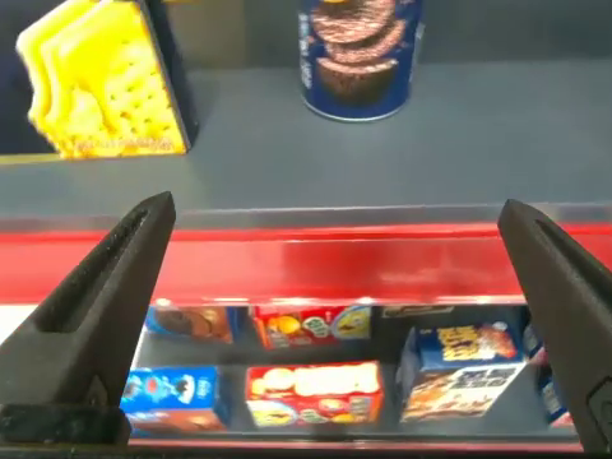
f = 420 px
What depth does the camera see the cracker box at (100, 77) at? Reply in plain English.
In this image, the depth of the cracker box at (100, 77) is roughly 0.184 metres.

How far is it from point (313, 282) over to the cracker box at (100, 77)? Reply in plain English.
As the crow flies, point (313, 282) to the cracker box at (100, 77) is 0.133 metres.

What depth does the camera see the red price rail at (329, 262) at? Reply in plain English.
The distance between the camera and the red price rail at (329, 262) comes out to 0.192 metres.

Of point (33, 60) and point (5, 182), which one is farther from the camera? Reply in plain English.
In terms of distance to the camera, between point (5, 182) and point (33, 60) the larger belongs to point (5, 182).

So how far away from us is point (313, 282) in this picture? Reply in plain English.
In camera coordinates, point (313, 282) has a depth of 0.198 metres.

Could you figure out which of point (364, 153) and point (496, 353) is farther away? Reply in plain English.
Of the pair point (364, 153) and point (496, 353), the one farther out is point (496, 353).

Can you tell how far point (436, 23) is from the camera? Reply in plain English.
The camera depth at point (436, 23) is 0.287 metres.

